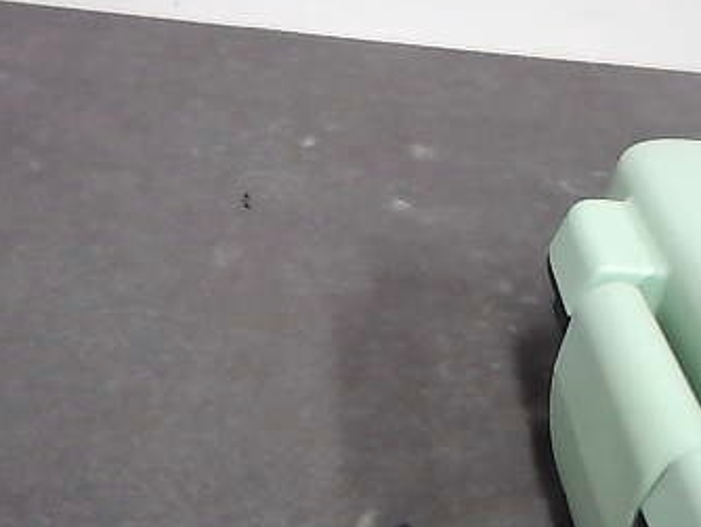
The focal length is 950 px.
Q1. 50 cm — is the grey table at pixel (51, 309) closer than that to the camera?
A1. Yes

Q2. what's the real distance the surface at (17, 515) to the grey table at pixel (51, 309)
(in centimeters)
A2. Around 10.7 cm

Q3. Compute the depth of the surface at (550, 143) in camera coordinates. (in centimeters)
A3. Around 56.3 cm

